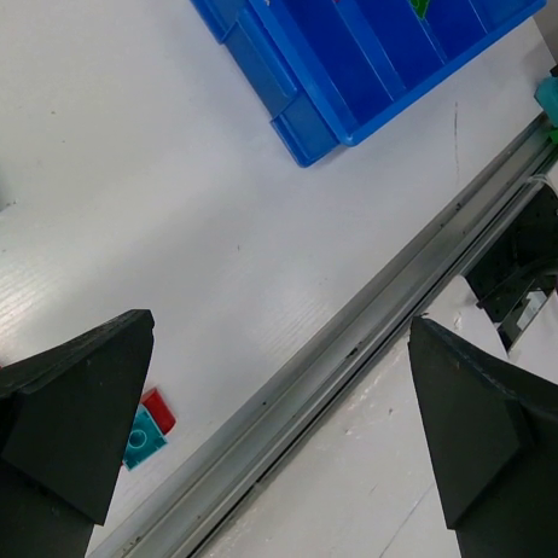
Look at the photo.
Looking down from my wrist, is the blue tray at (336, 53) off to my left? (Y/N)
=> N.
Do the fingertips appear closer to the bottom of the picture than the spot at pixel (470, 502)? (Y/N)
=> N.
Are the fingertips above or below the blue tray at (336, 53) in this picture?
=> Below.
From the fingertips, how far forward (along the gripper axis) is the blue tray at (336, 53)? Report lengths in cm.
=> 36.0 cm.
